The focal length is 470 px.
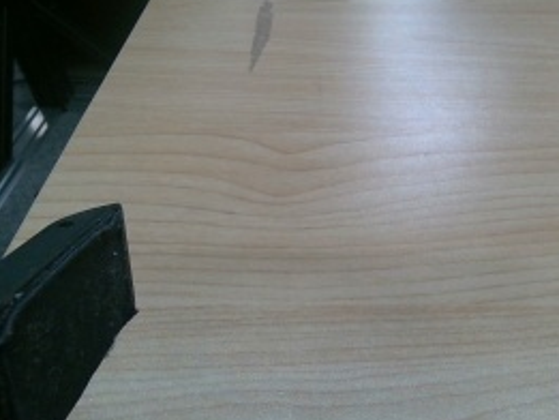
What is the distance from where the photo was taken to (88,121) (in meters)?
0.220

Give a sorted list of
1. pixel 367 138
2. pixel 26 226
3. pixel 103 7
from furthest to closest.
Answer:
pixel 103 7 → pixel 367 138 → pixel 26 226

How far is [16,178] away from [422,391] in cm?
115.6

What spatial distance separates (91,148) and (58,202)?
0.032 m

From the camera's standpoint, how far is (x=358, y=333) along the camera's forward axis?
140mm

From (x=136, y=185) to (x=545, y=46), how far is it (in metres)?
0.236

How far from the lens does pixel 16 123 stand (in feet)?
3.773

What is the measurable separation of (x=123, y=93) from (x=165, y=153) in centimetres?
5.5

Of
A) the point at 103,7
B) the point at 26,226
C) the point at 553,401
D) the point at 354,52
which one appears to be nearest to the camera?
the point at 553,401

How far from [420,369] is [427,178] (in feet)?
0.269

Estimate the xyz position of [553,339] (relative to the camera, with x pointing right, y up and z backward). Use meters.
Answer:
(0.083, -0.039, -0.134)

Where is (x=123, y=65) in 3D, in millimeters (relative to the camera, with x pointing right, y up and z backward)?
(-83, 77, -254)

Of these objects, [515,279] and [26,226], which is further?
[26,226]

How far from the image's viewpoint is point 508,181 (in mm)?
181

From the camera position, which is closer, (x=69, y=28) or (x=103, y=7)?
(x=69, y=28)

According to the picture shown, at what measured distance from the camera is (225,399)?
128 mm

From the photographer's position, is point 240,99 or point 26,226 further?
point 240,99

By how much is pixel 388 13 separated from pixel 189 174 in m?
0.181

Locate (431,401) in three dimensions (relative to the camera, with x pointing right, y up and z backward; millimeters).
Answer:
(42, -52, -124)

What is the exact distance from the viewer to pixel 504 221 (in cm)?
16.7

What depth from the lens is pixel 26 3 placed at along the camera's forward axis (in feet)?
3.411

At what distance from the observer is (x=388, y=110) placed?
0.715 ft

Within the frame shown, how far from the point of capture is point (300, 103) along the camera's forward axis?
0.224m
